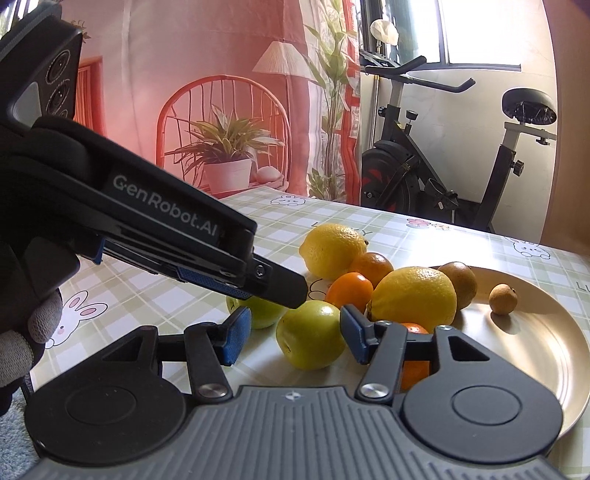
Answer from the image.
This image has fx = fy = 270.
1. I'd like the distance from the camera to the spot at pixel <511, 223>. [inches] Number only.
37.5
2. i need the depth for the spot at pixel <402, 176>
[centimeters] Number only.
104.9
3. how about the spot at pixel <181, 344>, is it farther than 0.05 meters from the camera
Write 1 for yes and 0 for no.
1
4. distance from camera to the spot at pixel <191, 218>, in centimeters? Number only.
7.3
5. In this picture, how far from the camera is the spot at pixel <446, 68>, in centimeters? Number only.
97.7
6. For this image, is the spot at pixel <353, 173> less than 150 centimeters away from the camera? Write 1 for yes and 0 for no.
1
